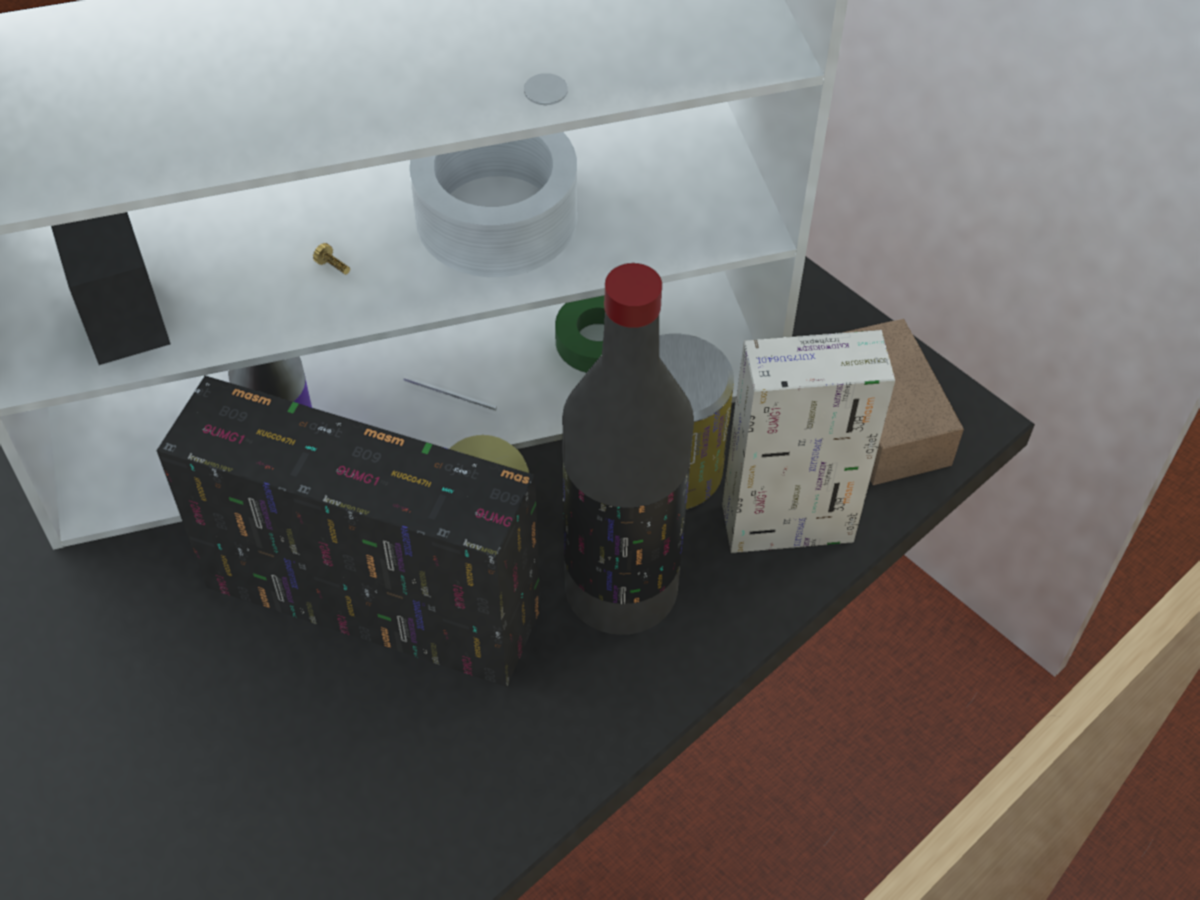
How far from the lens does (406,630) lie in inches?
39.79

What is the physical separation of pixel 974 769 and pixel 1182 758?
0.25 metres

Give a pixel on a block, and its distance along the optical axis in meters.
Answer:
[110,286], 0.934 meters

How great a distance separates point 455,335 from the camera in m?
1.19

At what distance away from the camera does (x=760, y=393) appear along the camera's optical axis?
0.94 m

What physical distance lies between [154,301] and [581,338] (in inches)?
12.83

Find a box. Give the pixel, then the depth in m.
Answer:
(804, 438), 0.985 m

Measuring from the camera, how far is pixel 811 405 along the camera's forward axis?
0.96 m

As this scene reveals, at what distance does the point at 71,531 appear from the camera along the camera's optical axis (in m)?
1.08

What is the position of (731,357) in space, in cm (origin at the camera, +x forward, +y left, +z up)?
(117.7, -9.7, 6.8)

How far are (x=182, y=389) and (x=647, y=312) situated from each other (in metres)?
0.47

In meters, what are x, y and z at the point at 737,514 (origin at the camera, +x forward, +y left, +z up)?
(1.047, -0.090, -0.042)

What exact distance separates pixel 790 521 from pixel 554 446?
183 millimetres

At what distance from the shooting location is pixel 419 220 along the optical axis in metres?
1.02

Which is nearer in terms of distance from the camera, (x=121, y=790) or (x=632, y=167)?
(x=121, y=790)

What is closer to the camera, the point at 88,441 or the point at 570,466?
the point at 570,466

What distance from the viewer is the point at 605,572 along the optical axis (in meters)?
0.99

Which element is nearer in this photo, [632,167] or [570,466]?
[570,466]

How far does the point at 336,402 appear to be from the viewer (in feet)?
3.77
